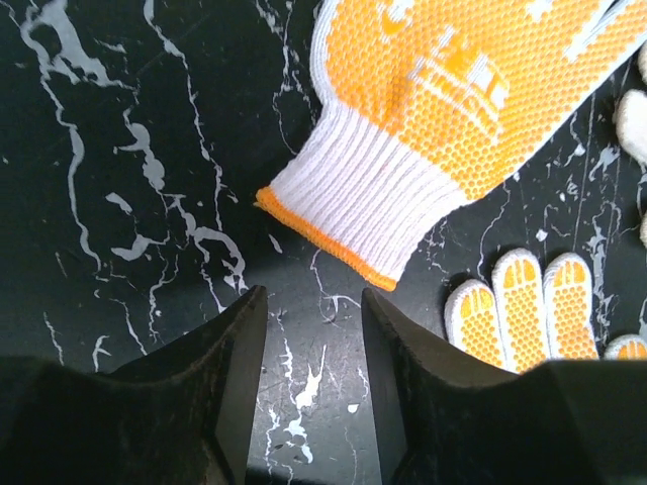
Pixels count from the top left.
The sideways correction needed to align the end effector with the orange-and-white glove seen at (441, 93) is 56 mm to the right.
